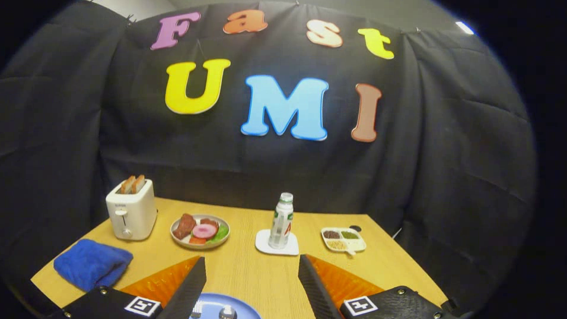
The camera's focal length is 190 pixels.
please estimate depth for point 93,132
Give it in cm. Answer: 64.5 centimeters
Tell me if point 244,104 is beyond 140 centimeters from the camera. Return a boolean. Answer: false
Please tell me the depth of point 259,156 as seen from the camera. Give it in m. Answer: 0.777 meters
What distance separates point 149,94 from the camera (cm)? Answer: 68.3 centimeters
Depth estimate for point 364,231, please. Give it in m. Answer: 0.710 meters
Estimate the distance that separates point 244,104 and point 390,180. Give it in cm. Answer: 74.4 centimeters
